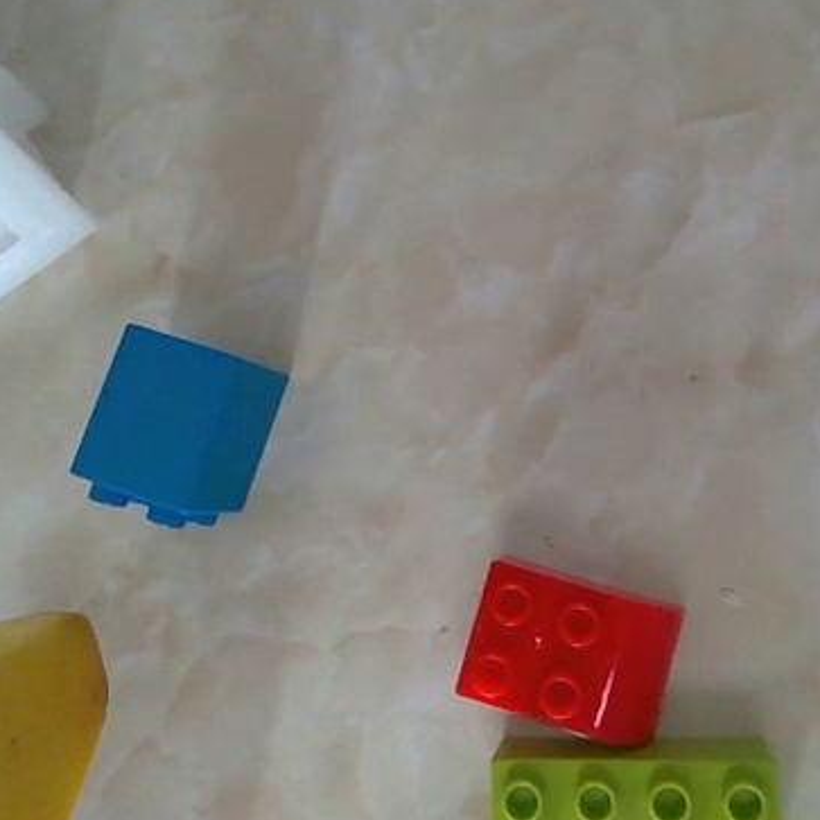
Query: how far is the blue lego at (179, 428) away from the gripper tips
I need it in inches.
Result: Approximately 5.6 in
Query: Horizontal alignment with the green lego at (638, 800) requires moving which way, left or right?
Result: Right
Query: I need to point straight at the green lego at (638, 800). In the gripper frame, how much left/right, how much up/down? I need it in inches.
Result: Right 0.9 in / down 4.2 in
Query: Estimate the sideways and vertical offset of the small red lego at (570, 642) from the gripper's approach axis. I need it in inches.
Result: Right 0.3 in / down 3.1 in
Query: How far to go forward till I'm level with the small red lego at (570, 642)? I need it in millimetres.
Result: Approximately 79 mm
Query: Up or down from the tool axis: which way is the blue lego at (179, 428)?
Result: Down
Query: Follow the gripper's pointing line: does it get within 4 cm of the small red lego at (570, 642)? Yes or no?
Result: No
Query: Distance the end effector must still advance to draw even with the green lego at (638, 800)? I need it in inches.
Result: Approximately 2.4 in
